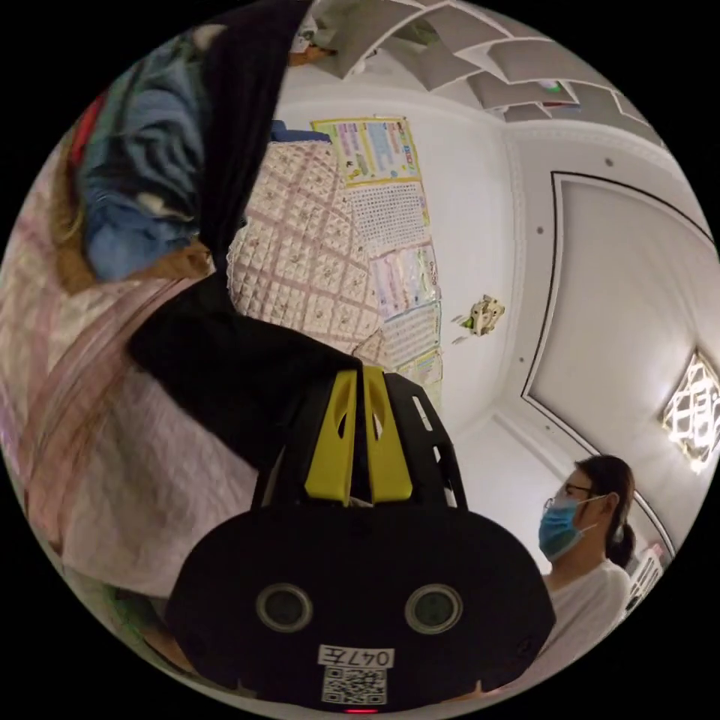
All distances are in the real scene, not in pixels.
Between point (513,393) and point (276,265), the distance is 4.9m.
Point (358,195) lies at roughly 1.3m from the camera.
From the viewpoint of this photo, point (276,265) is 0.8m away.
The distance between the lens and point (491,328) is 2.8m.
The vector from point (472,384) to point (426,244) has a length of 2.6m.
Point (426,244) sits 1.7m from the camera.
